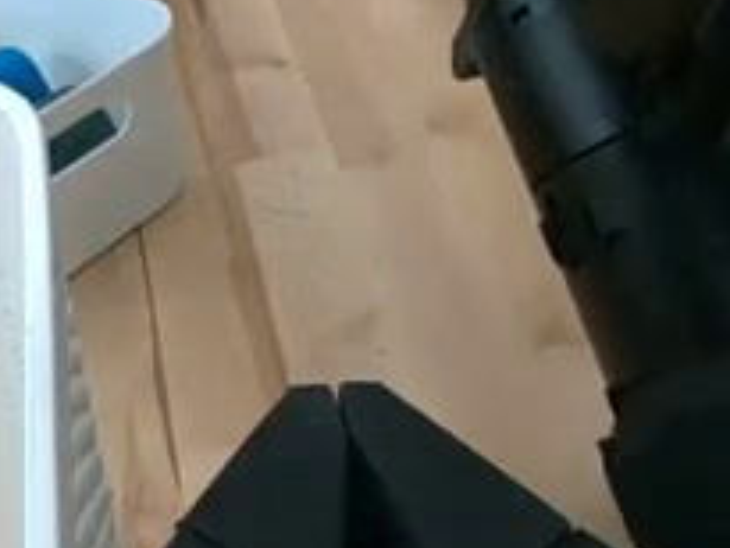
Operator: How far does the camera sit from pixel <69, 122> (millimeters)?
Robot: 421 millimeters.
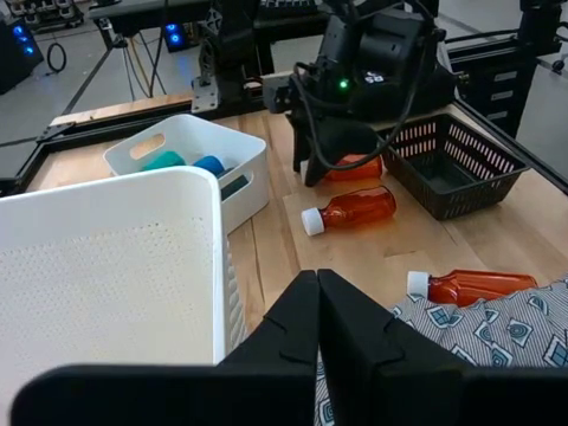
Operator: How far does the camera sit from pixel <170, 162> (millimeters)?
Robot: 548 millimeters.
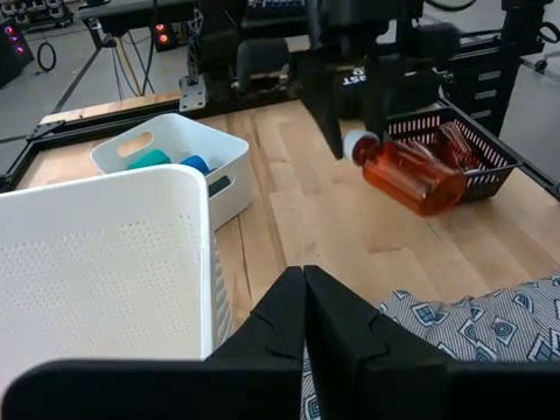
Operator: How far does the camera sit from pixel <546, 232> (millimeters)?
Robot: 404 millimeters.
